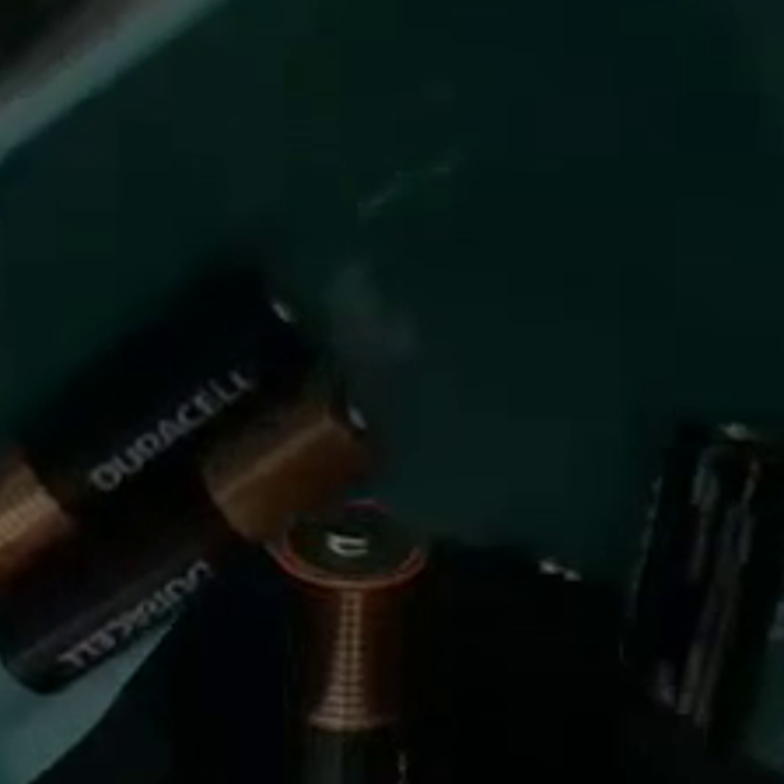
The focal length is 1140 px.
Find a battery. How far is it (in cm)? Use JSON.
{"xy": [215, 358], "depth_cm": 11.8}
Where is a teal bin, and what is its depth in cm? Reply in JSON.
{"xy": [551, 99], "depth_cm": 10.8}
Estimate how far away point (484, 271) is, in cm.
12.3
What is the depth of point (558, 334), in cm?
12.3
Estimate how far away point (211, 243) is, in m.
0.120
